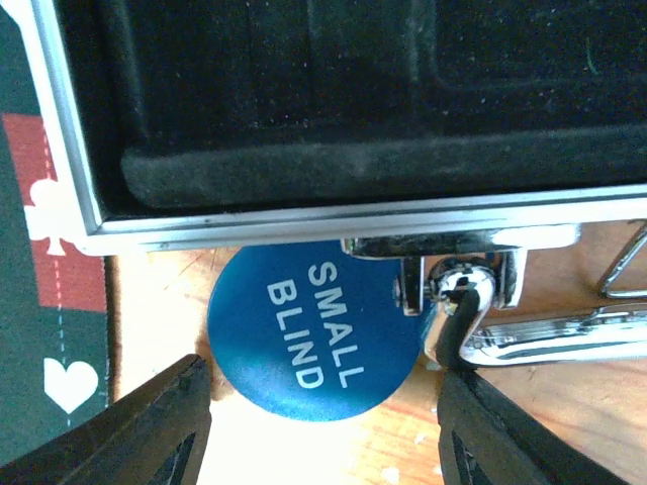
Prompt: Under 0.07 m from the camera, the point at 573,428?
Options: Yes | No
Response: No

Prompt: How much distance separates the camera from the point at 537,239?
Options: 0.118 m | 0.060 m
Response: 0.060 m

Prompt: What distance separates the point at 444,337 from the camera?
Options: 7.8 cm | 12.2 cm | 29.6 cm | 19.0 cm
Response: 7.8 cm

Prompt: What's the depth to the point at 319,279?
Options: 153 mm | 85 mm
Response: 85 mm

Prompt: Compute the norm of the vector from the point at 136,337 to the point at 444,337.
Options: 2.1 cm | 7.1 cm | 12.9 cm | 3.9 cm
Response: 7.1 cm

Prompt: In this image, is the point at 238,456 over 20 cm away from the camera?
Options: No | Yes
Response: No

